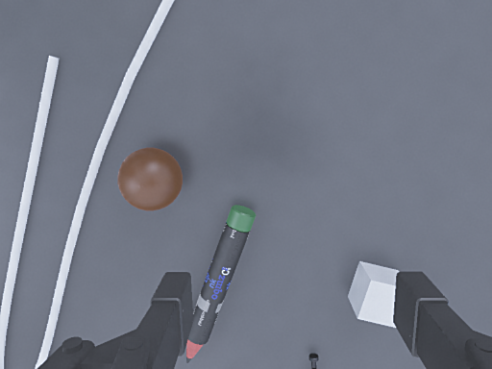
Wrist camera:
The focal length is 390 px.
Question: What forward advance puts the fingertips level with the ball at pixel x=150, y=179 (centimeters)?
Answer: 11.2

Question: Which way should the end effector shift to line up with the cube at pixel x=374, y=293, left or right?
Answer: right

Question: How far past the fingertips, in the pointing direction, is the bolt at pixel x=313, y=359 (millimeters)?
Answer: 148

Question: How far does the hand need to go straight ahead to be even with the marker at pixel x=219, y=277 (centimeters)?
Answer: 13.6

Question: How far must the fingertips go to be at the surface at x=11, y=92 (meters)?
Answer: 0.251

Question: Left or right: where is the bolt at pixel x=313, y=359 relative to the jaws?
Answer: right

